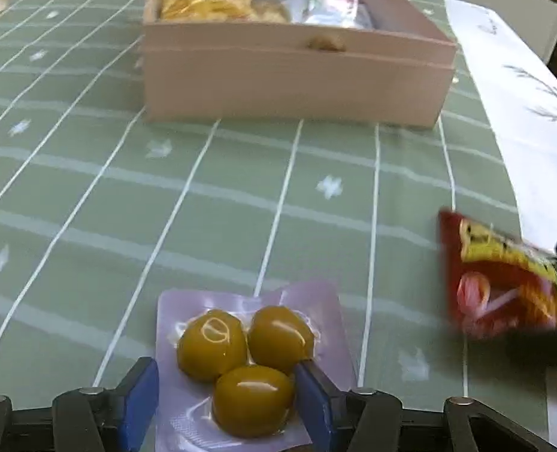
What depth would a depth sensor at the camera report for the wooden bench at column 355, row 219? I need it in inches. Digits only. no wooden bench visible
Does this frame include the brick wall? nope
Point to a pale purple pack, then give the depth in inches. column 253, row 379, 5.5 inches
